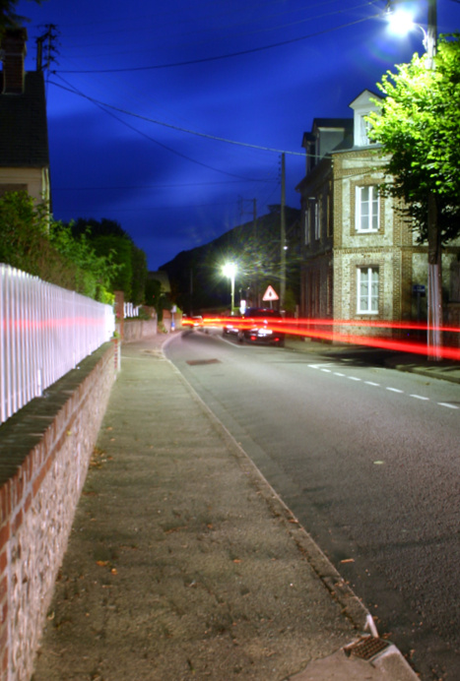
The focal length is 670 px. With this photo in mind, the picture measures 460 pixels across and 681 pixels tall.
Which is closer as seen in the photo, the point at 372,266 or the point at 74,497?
the point at 74,497

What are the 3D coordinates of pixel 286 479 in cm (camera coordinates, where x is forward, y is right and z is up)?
(696, 59, -146)

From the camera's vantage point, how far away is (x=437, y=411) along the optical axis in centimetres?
1111

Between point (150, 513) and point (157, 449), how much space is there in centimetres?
257

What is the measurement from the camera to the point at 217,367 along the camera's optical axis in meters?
20.8

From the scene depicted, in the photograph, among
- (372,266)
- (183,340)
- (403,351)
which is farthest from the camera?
(183,340)

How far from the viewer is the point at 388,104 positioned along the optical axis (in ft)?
59.4

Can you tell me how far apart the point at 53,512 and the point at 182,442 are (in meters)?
4.74

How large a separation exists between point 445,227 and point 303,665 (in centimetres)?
2031

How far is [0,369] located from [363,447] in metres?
5.82

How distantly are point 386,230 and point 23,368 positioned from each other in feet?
101

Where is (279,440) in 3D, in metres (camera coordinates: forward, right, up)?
(8.99, 0.67, -1.35)

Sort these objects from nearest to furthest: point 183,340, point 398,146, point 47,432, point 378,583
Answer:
1. point 47,432
2. point 378,583
3. point 398,146
4. point 183,340

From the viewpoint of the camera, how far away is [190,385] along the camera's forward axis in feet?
52.1

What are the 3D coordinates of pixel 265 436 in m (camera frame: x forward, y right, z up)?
(9.35, 0.50, -1.35)

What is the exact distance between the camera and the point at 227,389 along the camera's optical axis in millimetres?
15148

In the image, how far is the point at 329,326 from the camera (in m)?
35.3

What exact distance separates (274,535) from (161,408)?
6670 millimetres

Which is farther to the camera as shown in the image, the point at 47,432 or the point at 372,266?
the point at 372,266

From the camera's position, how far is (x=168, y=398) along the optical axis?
42.4ft

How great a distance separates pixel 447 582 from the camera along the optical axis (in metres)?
4.36

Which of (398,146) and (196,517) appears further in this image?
(398,146)

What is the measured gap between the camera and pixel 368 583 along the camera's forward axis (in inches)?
173
